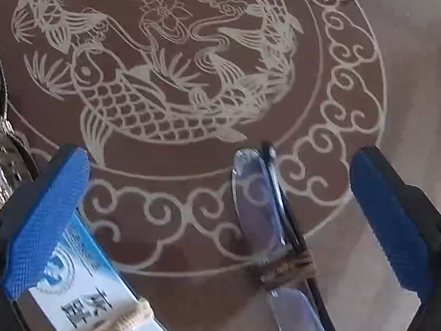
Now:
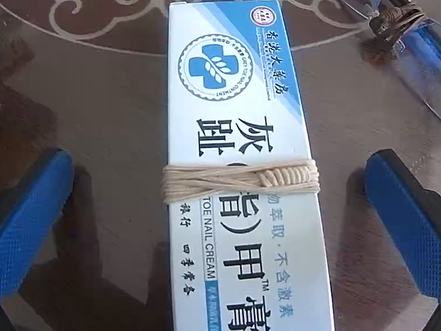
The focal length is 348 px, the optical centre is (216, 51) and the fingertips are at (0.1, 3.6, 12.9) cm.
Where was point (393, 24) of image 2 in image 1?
[275, 276]
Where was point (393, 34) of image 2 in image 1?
[272, 284]
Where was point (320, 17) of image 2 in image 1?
[217, 246]
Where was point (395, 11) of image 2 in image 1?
[281, 264]
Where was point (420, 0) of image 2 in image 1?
[326, 231]
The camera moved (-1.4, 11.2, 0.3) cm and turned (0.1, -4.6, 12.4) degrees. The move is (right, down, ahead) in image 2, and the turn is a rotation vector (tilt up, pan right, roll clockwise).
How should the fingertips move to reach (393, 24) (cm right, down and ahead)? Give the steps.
Match in image 1: (275, 276)
Lens distortion: too large to triangulate
Estimated depth ≈ 13.5 cm
Right of the camera ≈ 7.6 cm
Down from the camera ≈ -1.2 cm
Offset = (right, down, depth) - fingertips = (7.6, -1.2, 13.5) - (0.1, 3.6, 12.9) = (7.5, -4.8, 0.6) cm
Between the fingers? no
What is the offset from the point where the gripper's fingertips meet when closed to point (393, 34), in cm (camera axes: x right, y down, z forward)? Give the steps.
Match in image 1: (272, 284)
Lens distortion: too large to triangulate
Estimated depth ≈ 13.4 cm
Right of the camera ≈ 7.5 cm
Down from the camera ≈ -0.7 cm
Offset = (right, down, depth) - fingertips = (7.5, -0.7, 13.4) - (0.1, 3.6, 12.9) = (7.4, -4.3, 0.5) cm
Between the fingers? no
